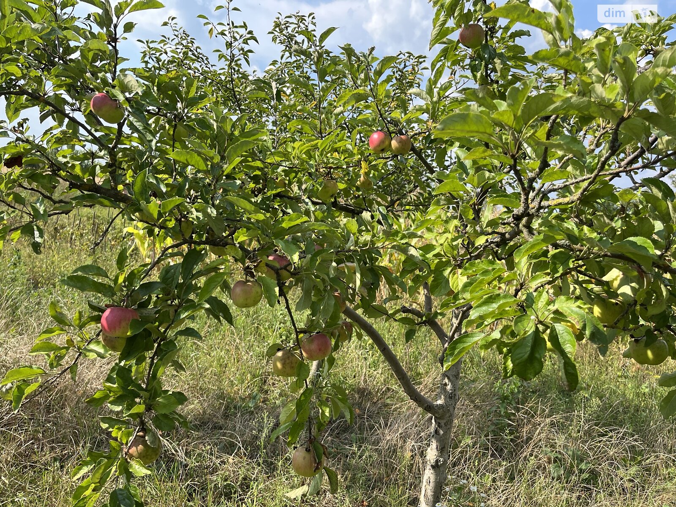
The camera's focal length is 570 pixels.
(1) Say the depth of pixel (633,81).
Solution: 25 inches
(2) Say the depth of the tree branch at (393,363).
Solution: 55 inches
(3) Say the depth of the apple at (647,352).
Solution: 38 inches
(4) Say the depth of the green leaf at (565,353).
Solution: 27 inches
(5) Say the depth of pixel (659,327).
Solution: 35 inches
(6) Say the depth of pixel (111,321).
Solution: 32 inches
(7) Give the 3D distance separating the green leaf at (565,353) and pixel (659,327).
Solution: 12 inches
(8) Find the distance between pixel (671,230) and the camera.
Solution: 31 inches
